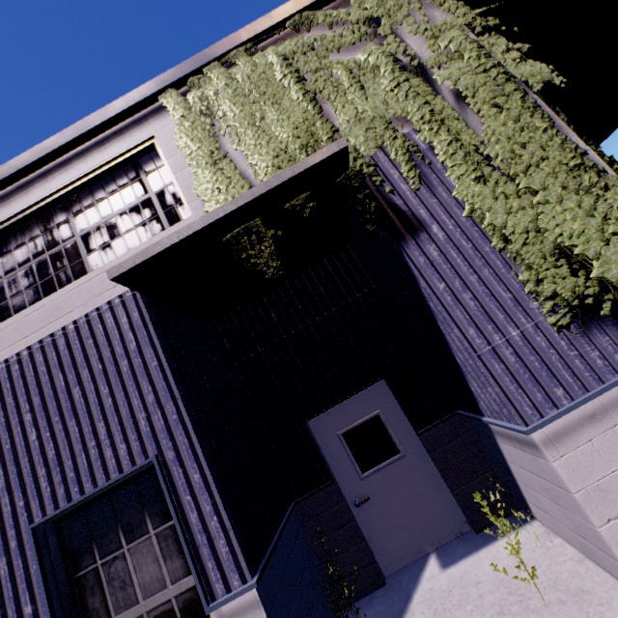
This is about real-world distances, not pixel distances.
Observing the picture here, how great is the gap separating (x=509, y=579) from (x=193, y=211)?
5.74m

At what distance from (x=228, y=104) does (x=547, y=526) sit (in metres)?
6.90

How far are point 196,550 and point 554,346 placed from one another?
412 cm

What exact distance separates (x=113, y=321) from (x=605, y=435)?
5337mm

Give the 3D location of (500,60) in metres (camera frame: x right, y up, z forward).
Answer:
(2.25, 2.92, 3.63)

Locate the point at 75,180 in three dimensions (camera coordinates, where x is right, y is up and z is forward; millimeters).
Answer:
(-3346, 1850, 4434)

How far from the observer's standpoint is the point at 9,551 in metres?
3.34

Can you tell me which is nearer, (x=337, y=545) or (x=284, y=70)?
(x=284, y=70)

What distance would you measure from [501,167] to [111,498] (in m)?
5.76

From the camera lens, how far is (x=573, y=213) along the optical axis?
304cm

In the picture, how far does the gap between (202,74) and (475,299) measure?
4879 mm

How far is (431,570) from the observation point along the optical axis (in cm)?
427

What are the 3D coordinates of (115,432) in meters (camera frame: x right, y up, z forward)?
(-2.18, -1.39, 3.49)

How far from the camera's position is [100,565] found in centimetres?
332

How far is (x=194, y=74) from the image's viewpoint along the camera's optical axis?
4.50 m

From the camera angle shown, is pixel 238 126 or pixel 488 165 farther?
pixel 238 126

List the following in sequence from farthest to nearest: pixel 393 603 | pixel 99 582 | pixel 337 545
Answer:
pixel 337 545
pixel 393 603
pixel 99 582

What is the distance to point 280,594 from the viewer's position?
3279 millimetres

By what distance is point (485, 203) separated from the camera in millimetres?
3389

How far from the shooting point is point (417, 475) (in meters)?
4.89

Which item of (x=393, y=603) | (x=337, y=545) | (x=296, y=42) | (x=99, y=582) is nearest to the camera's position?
(x=99, y=582)

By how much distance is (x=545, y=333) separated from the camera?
3.12 m

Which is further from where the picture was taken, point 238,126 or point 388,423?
point 388,423
